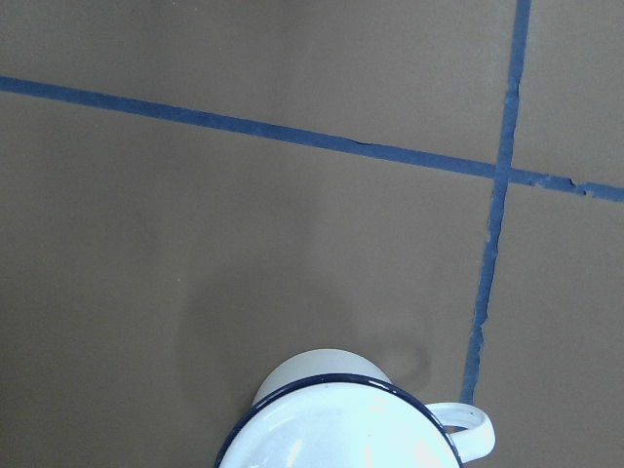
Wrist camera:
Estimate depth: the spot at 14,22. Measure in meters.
0.302 m.
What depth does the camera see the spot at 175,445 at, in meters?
0.287 m.
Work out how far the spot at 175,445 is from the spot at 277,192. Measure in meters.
0.174 m.
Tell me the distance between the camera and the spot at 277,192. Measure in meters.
0.298 m.
